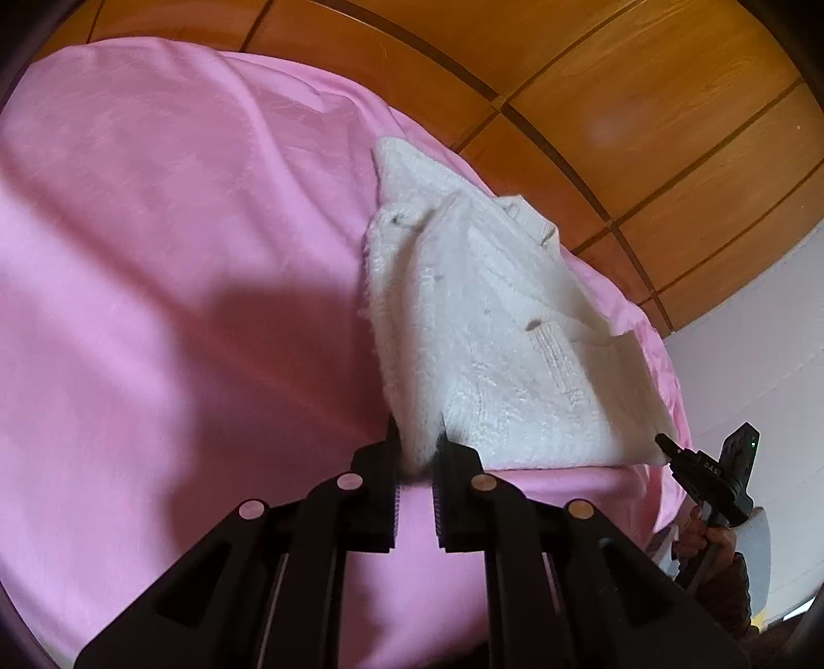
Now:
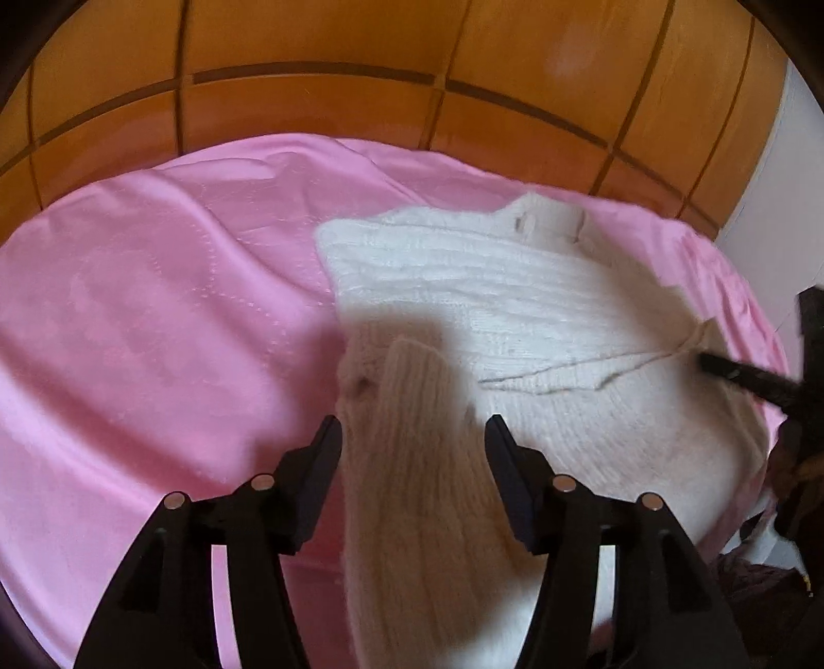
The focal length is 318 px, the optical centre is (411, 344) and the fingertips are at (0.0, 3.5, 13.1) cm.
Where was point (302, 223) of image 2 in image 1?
[341, 162]
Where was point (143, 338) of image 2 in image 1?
[159, 199]
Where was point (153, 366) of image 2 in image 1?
[165, 228]
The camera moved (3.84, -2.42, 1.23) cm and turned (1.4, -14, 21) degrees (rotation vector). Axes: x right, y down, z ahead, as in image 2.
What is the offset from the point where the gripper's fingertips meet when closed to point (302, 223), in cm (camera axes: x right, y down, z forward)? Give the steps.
Match in image 1: (341, 162)
Lens distortion: too large to triangulate
Estimated depth: about 23.9 cm
Right of the camera: about -9.1 cm
Down from the camera: about -10.0 cm
From the fingertips = (right, down, depth) - fingertips = (-9.1, -10.0, 23.9) - (0.0, 3.5, 13.1) = (-9.1, -13.5, 10.8) cm
If I closed now, would that point be between the fingertips? no
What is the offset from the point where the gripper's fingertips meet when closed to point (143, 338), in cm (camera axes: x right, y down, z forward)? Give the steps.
Match in image 1: (159, 199)
Lens distortion: large, but it mostly cancels out here
Without the rotation = (159, 199) rotated by (-1.4, 14, -21) degrees = (240, 300)
Disparity in x = 240 - 143 = 97 px
Pixels from centre = 240 - 411 = -171 px
Depth = (focal length * move right - pixels from centre * move ahead) / disparity = (318 * 3.84 - (-171) * 1.23) / 97 = (1221.12 - (-210.33)) / 97 = 1431.45 / 97 = 14.8 cm
Right of the camera: about -17.1 cm
Down from the camera: about -0.4 cm
From the fingertips = (right, down, depth) - fingertips = (-17.1, -0.4, 14.8) - (0.0, 3.5, 13.1) = (-17.1, -3.9, 1.7) cm
If I closed now, would that point be between the fingertips? no
